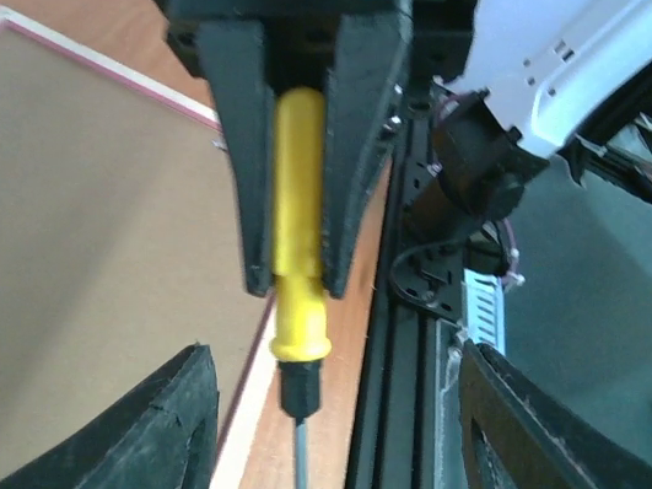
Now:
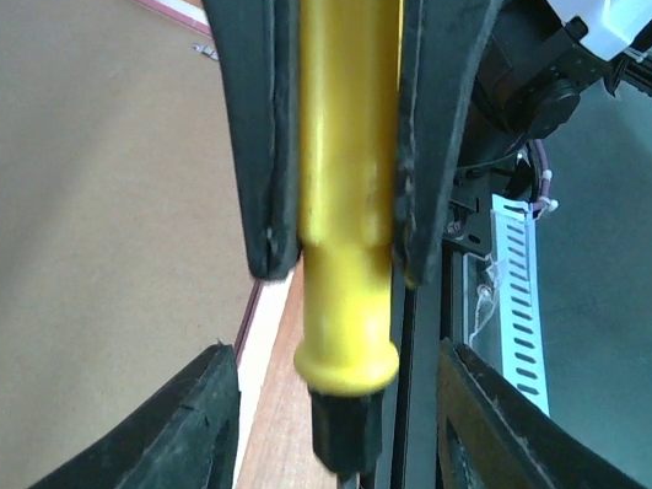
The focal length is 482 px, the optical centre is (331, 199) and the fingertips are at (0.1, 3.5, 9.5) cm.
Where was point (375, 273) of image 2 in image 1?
[312, 291]
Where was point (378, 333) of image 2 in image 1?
[315, 326]
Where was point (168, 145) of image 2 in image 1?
[188, 222]
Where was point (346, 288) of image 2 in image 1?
[297, 298]
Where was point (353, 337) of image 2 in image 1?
[300, 328]
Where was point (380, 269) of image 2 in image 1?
[315, 289]
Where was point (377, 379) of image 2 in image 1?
[314, 354]
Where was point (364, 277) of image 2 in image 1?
[306, 293]
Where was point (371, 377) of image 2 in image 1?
[309, 353]
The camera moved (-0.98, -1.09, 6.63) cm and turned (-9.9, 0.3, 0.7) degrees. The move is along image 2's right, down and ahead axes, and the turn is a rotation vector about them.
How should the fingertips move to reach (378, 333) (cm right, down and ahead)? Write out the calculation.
Match in image 1: (315, 326)
Lens distortion: small
Without the rotation = (315, 326) rotated by (9.9, -0.3, -0.7) degrees = (314, 240)
Parallax in y = 240 - 333 = -93 px
Pixels from centre = 240 - 199 = 41 px
Depth = (focal length · move down - pixels from centre · move ahead) / parallax = (482 · (-1.09) - 41 · 6.63) / (-93) = (-525.38 - 271.83) / (-93) = -797.21 / (-93) = 8.6 cm
Right of the camera = (x - centre x) · depth / focal length = (378 - 331) · 8.6 / 482 = 0.8 cm
Down from the camera = (y - centre y) · depth / focal length = (333 - 199) · 8.6 / 482 = 2.4 cm
Offset = (right, down, depth) - fingertips = (0.8, 2.4, 8.6) - (0.1, 3.5, 9.5) = (0.7, -1.1, -0.9) cm
Between the fingers? maybe
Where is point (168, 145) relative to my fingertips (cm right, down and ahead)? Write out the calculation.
Match in image 1: (188, 222)
Lens distortion: small
Without the rotation = (188, 222) rotated by (9.9, -0.3, -0.7) degrees = (184, 140)
Parallax in x = 184 - 168 = 16 px
Pixels from centre = 184 - 331 = -147 px
Depth = (focal length · move right - pixels from centre · move ahead) / parallax = (482 · (-0.98) - (-147) · 6.63) / 16 = (-472.36 - (-974.61)) / 16 = 502.25 / 16 = 31.4 cm
Right of the camera = (x - centre x) · depth / focal length = (168 - 331) · 31.4 / 482 = -10.6 cm
Down from the camera = (y - centre y) · depth / focal length = (145 - 199) · 31.4 / 482 = -3.5 cm
Offset = (right, down, depth) - fingertips = (-10.6, -3.5, 31.4) - (0.1, 3.5, 9.5) = (-10.7, -7.0, 21.9) cm
Between the fingers? no
